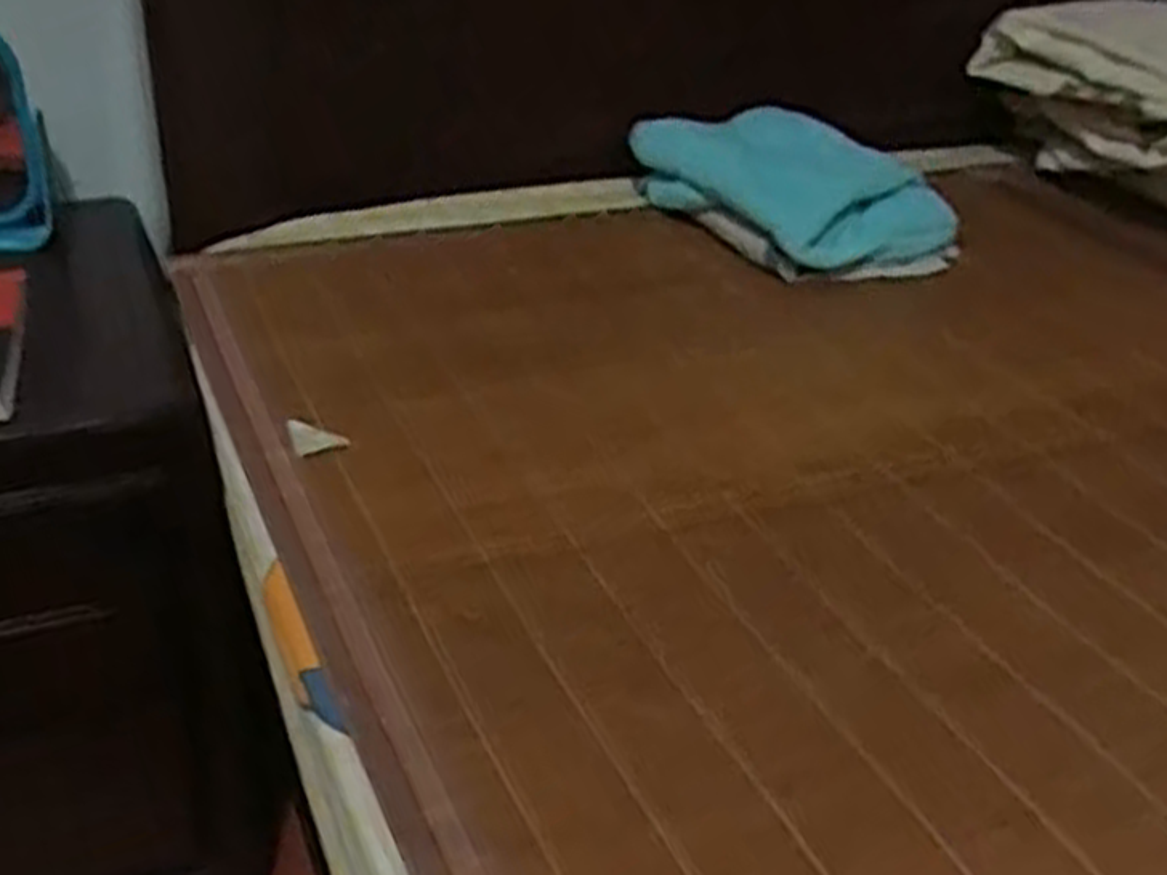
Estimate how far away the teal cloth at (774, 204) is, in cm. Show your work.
Opposite edges: (638, 121), (947, 267)
Physical size ~ 28.0 cm
Apparent size = sqrt((947 - 638)**2 + (267 - 121)**2) = 342 px
Focal length ~ 1270 px
Distance = focal length * physical size / apparent size = 1270 * 28.0 / 342 = 104.0 cm
